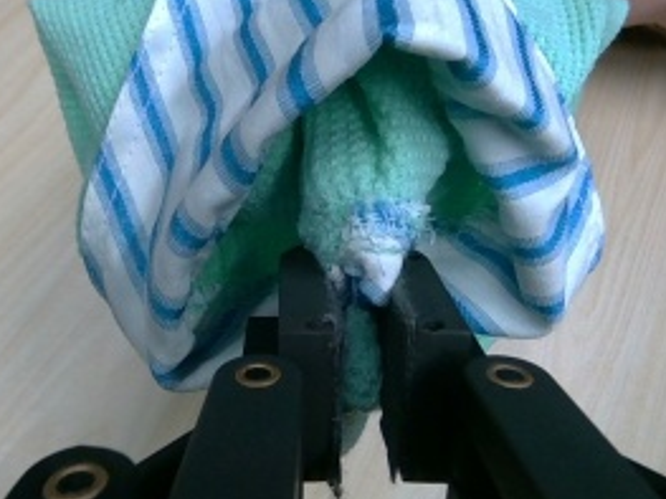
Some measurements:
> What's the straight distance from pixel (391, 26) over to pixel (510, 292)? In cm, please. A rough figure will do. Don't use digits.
six centimetres
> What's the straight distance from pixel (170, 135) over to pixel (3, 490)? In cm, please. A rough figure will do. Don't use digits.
eighteen centimetres
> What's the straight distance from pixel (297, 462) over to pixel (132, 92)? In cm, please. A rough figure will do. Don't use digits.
seven centimetres
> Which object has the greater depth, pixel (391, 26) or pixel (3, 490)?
pixel (3, 490)
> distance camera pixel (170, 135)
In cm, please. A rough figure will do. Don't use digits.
nine centimetres
